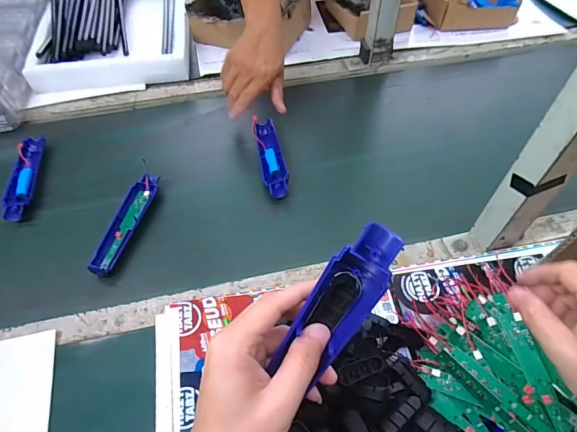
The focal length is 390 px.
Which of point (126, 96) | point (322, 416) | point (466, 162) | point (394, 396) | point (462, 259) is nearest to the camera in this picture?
point (322, 416)

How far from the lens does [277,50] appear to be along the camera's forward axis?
0.627 m

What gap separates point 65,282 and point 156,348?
0.684 feet

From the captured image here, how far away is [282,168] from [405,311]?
0.281 meters

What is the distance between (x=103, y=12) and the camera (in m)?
0.812

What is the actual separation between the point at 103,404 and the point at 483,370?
0.397 m

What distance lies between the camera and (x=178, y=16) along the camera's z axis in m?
0.842

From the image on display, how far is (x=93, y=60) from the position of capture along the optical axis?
0.770 meters

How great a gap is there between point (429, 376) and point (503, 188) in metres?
0.233

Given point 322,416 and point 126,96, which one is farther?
point 126,96

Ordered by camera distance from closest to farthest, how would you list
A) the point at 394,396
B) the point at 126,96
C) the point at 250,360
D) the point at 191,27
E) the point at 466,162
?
1. the point at 250,360
2. the point at 394,396
3. the point at 466,162
4. the point at 126,96
5. the point at 191,27

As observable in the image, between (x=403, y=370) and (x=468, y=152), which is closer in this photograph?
(x=403, y=370)

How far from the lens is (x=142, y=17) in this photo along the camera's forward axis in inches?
34.02

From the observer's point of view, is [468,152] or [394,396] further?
[468,152]

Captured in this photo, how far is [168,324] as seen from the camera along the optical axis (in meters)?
0.441

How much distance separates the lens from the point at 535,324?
0.973 feet

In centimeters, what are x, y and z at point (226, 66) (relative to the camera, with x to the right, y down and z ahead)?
(-10.0, -23.8, 63.7)

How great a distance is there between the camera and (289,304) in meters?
0.252

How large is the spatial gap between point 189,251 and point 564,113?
47.8 cm

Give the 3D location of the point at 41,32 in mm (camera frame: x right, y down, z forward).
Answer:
(-486, -359, 789)

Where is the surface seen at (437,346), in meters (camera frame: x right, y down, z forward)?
(0.164, 0.144, 0.415)

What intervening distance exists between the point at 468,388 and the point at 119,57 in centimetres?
81.4

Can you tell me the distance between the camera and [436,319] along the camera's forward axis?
43.3cm
